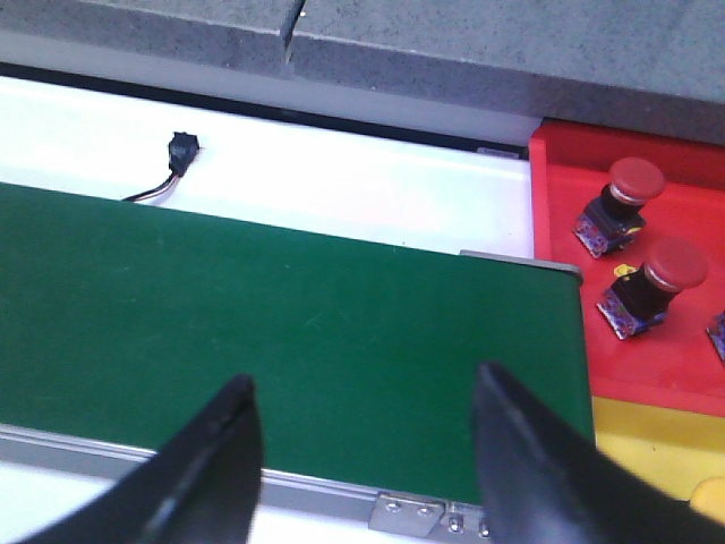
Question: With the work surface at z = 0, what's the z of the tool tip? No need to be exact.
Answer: The tips are 239 millimetres up.

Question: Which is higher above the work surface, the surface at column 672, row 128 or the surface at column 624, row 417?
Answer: It's the surface at column 672, row 128.

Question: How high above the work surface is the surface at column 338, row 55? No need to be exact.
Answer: Its height is 83 millimetres.

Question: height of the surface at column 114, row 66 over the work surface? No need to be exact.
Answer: It's 29 millimetres up.

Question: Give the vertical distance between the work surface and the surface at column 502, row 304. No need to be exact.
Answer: Its height is 70 millimetres.

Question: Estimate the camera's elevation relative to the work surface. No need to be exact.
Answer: The camera is at 352 millimetres.

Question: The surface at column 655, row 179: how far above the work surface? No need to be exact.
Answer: It's 79 millimetres up.

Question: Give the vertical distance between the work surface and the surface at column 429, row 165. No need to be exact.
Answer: Its height is 0 millimetres.

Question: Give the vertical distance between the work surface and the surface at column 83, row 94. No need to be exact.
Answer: It's 0 millimetres up.

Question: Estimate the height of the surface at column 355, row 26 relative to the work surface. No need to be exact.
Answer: It's 95 millimetres up.

